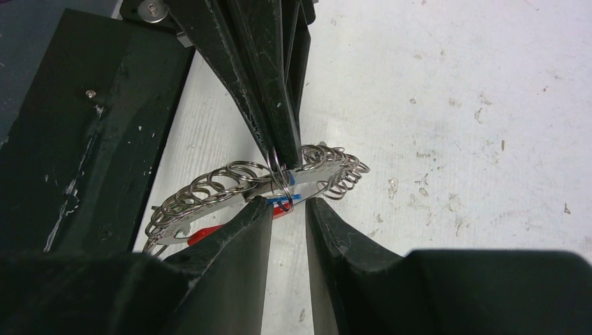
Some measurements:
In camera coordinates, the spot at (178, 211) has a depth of 0.152 m.
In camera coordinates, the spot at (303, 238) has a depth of 0.281 m.
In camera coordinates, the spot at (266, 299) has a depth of 0.265 m.
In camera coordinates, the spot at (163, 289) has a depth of 0.040 m.
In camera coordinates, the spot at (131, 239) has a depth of 0.265 m.
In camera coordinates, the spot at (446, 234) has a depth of 0.298 m.
